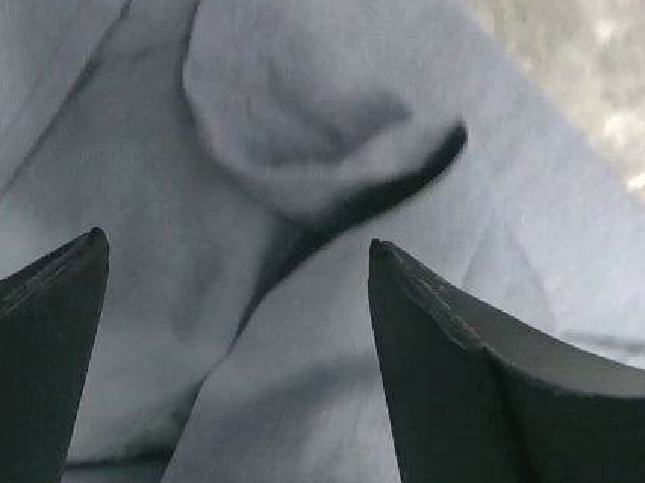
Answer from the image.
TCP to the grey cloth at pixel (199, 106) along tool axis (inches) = 1.4
